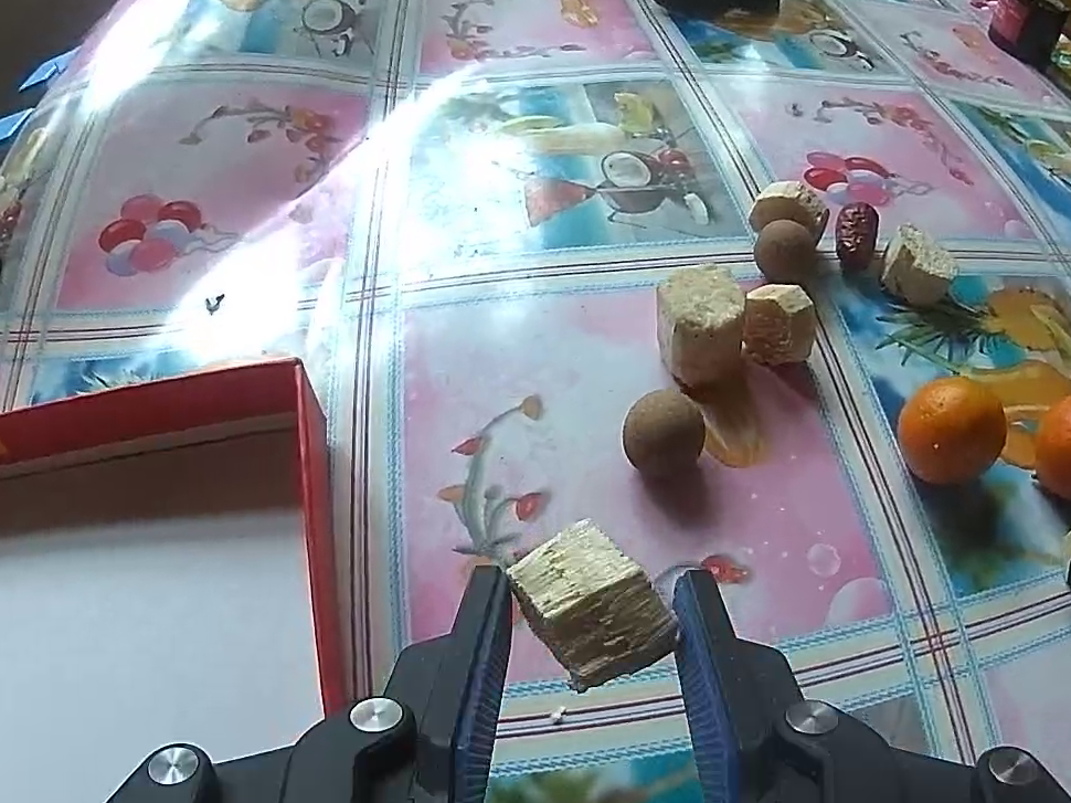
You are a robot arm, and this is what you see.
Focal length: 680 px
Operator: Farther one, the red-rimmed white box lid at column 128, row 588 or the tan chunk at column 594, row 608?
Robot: red-rimmed white box lid
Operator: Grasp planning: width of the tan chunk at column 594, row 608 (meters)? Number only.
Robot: 0.02
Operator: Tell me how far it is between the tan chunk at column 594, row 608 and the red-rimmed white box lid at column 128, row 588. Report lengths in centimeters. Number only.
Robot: 14
